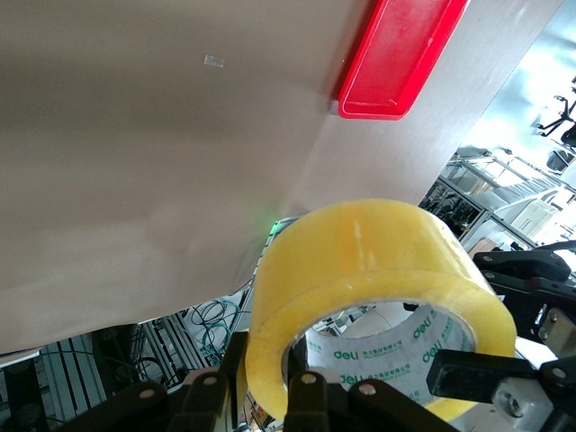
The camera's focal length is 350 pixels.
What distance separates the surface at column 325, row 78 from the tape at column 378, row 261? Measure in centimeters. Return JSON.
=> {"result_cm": 63.3}
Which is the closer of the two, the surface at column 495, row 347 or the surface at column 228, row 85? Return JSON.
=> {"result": "surface at column 495, row 347"}
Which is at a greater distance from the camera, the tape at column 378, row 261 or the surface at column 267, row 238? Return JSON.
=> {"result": "surface at column 267, row 238"}
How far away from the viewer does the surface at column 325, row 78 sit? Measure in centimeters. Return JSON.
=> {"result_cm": 67.8}
